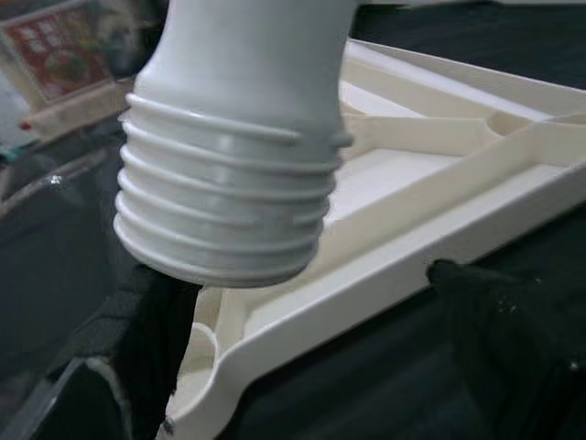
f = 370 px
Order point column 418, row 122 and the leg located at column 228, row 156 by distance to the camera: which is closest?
the leg located at column 228, row 156
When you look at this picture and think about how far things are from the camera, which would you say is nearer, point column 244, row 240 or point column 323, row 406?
point column 244, row 240
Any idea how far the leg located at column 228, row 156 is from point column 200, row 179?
approximately 0.006 m
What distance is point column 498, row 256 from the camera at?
approximately 0.217 m
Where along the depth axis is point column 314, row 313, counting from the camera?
approximately 0.193 m
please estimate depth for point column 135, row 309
approximately 0.064 m
